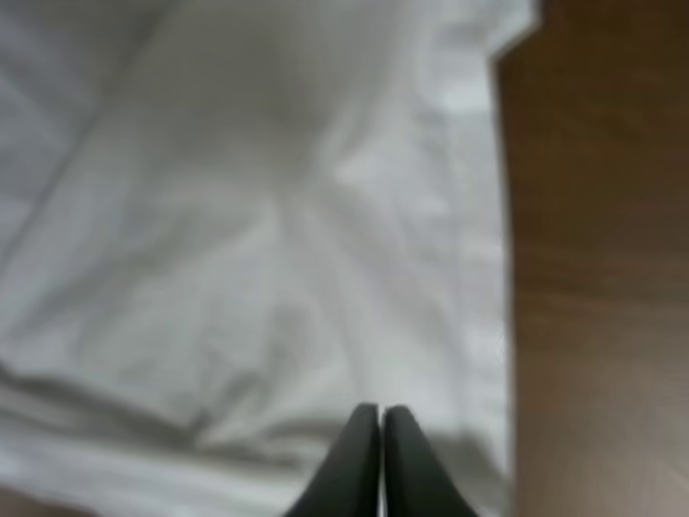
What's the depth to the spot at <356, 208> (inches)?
8.2 in

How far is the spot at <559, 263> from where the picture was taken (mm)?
184 mm

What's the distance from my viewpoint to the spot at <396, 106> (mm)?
194 mm

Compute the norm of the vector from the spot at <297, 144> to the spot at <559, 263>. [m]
0.124 m

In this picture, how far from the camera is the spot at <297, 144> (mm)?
212 mm

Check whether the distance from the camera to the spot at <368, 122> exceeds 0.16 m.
Yes

